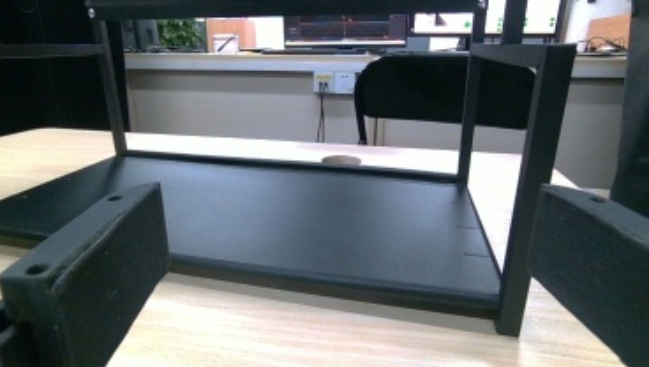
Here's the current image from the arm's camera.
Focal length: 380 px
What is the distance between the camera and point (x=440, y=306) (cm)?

Its depth is about 25.5cm.

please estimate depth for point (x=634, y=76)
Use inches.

Looks like 49.4in.

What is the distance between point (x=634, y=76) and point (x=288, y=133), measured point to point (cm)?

It's about 129.3cm.

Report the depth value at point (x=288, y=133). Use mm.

I'd estimate 1803mm.

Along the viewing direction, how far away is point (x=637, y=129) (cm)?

Somewhere near 120.5cm.

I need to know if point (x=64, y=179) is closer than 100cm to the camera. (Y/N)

Y.

